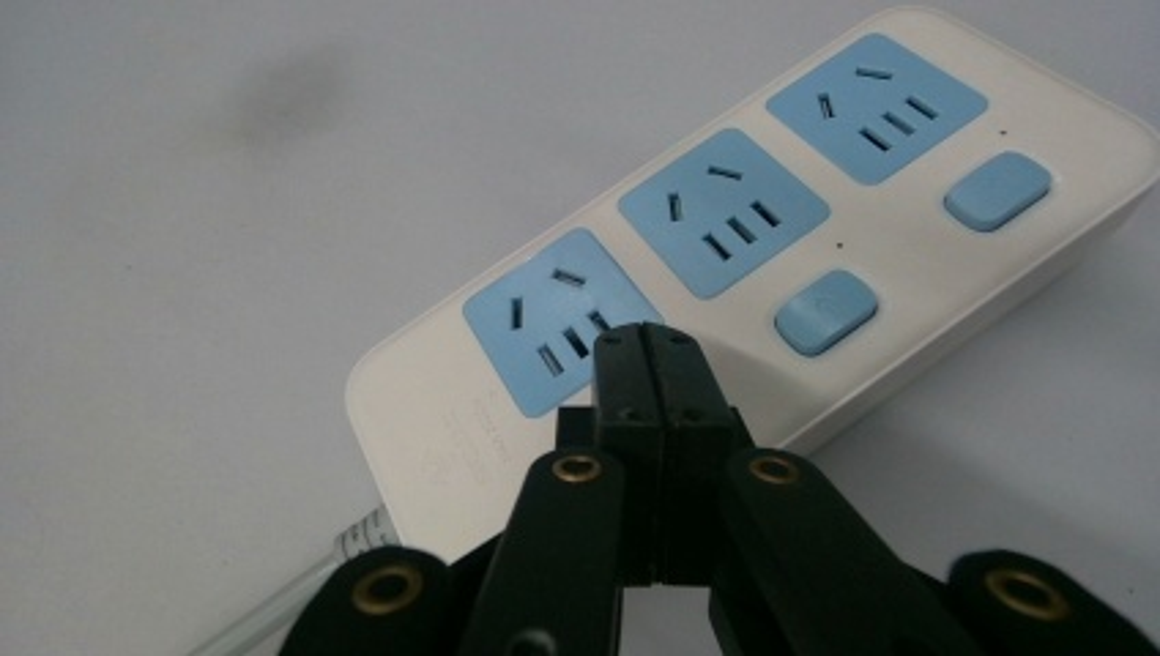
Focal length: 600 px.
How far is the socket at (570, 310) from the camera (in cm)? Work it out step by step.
Actual size ≈ 3.3 cm
Opposite edges: (494, 365), (623, 273)
Size in the image = √((623 − 494)² + (365 − 273)²) = 158 px
Distance from the camera = focal length × actual size ÷ size in the image = 600 × 3.3 ÷ 158 = 12.5 cm
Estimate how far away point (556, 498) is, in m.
0.065
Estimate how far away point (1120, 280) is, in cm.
12.9
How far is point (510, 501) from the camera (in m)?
0.110
